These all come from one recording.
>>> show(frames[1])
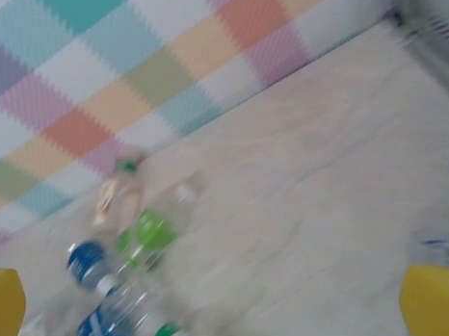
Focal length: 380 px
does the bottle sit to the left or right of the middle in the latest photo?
Left.
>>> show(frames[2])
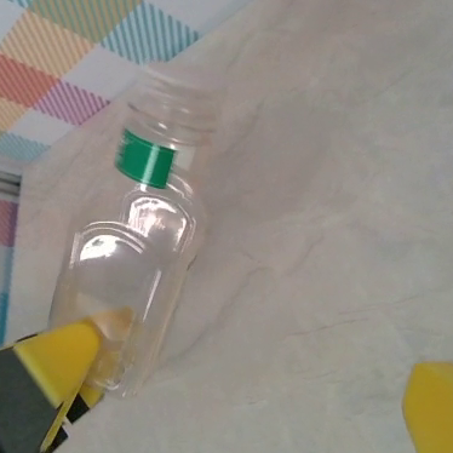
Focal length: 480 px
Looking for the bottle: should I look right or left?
Left.
